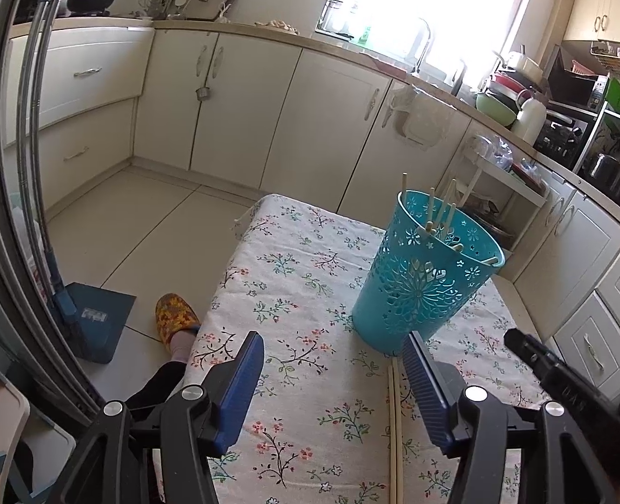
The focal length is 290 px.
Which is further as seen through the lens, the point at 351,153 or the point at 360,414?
the point at 351,153

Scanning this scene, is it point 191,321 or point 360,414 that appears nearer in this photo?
point 360,414

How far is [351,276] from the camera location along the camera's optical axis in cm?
40.7

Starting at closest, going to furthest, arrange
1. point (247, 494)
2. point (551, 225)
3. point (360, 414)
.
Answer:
point (247, 494)
point (360, 414)
point (551, 225)

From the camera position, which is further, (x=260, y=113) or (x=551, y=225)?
(x=260, y=113)

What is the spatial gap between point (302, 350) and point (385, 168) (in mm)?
1032

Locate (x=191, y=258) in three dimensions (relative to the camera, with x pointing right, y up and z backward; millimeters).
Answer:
(-412, -21, -937)

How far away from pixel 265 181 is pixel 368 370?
1113 mm

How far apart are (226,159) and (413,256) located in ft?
3.837

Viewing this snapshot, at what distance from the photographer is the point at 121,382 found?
1.742 ft

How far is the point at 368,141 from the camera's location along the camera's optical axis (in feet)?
3.604

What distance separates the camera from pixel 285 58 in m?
0.946

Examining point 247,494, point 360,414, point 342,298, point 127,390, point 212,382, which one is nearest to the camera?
point 212,382

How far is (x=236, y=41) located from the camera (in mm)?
910

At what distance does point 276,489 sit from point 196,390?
159mm

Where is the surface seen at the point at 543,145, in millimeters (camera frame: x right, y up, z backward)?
(1193, 578, -1045)

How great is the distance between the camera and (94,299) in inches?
25.98

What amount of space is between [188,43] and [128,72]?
0.287 metres

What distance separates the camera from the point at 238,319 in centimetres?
28.8

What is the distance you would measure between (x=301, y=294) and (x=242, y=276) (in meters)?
0.075

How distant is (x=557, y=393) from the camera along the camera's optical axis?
0.359ft

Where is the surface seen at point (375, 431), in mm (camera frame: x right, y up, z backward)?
(58, -168, -225)

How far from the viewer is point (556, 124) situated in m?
0.975
